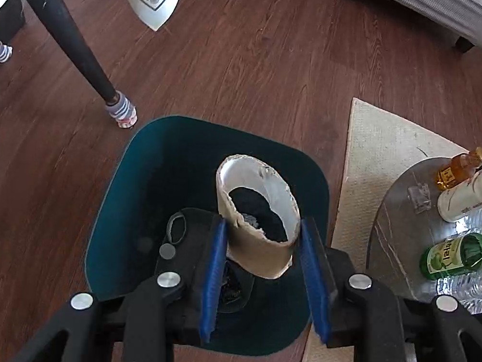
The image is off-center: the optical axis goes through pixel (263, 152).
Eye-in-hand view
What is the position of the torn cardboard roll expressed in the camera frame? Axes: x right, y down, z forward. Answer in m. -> (0.002, 0.043, 0.114)
